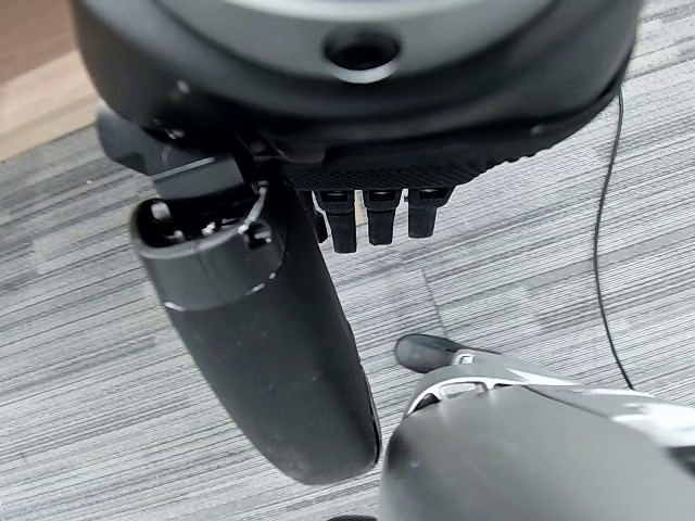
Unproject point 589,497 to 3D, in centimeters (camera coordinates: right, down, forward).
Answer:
(5.5, 5.1, 7.5)

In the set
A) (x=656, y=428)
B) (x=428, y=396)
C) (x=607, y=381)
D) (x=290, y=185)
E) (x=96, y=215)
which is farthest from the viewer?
(x=96, y=215)

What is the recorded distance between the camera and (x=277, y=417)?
0.258 feet

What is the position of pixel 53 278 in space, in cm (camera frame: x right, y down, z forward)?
(-59.9, 1.1, 67.0)

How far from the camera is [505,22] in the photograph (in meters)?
0.040

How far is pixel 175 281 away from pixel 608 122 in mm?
744

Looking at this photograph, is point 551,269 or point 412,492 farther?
point 551,269

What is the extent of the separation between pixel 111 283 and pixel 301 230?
740 mm

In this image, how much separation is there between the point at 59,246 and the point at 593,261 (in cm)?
101.1

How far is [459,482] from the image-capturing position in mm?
95

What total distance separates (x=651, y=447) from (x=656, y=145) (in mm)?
693

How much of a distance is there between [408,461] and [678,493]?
71 mm

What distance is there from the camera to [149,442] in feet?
2.034

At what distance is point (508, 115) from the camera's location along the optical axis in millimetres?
52

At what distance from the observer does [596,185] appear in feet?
1.842

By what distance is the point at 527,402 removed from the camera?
0.126 metres

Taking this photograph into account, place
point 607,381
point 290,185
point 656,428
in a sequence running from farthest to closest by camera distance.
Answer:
point 607,381
point 656,428
point 290,185

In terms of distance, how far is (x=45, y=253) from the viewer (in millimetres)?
677

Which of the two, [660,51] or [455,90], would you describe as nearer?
[455,90]

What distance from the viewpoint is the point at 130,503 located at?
61.7 cm

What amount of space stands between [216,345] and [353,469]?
64mm

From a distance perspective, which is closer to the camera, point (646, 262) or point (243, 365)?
point (243, 365)

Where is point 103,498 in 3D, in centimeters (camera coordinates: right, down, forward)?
(-46.6, 43.1, 62.5)
